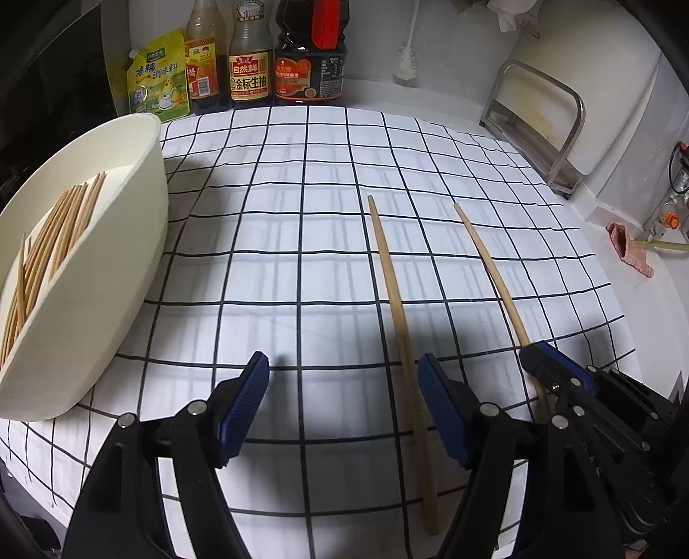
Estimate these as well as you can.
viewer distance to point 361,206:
20.3 centimetres
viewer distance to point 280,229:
18.1 centimetres
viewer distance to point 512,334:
15.4 centimetres
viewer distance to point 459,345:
14.7 centimetres
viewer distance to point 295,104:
28.9 centimetres
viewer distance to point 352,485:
10.0 centimetres
